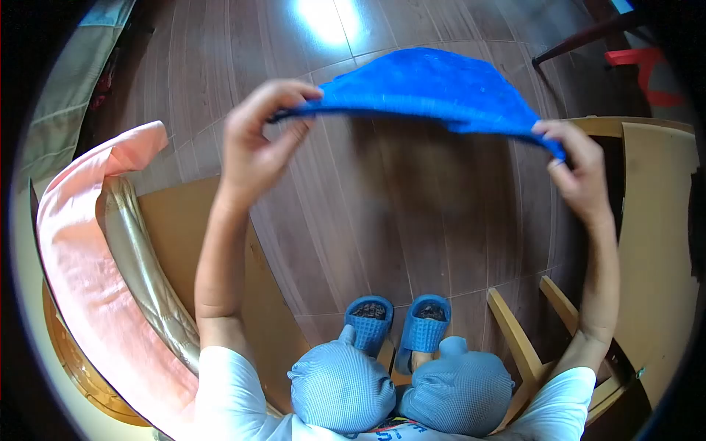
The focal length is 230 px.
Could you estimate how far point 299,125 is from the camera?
17.9 cm

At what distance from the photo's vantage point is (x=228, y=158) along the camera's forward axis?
162 mm

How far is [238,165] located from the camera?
0.542ft

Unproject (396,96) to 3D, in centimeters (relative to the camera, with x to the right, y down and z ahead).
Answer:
(3.7, -13.1, 20.4)

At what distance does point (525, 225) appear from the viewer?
43.3 cm

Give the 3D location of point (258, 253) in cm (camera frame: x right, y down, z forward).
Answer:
(-25.6, 7.4, 52.3)

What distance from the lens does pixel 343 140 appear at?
0.45 metres

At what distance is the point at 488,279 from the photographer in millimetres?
488

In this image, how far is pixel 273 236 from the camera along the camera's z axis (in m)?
0.54

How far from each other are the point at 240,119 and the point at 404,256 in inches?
17.10

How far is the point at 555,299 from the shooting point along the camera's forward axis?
378mm

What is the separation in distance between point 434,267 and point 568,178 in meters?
0.38

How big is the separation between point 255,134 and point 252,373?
0.26m

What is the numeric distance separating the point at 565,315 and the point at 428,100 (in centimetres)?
54.5

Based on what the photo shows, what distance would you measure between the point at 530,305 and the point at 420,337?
0.35 meters

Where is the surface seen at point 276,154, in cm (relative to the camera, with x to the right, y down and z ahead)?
(-6.9, -5.7, 17.0)

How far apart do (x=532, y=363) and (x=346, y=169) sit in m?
0.53

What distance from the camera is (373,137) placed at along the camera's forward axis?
44.4 centimetres
